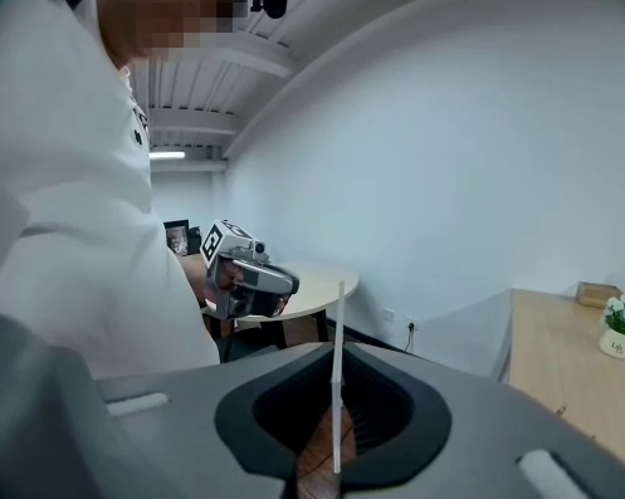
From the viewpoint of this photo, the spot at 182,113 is 2.30 metres away.
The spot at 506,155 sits 0.59 metres from the camera.
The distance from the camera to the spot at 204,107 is 2.41 metres.
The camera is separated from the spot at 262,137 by 2.38 metres.
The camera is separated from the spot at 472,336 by 0.84 metres.
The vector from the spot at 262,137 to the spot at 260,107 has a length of 0.43 metres.
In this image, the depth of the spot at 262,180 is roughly 2.52 metres.
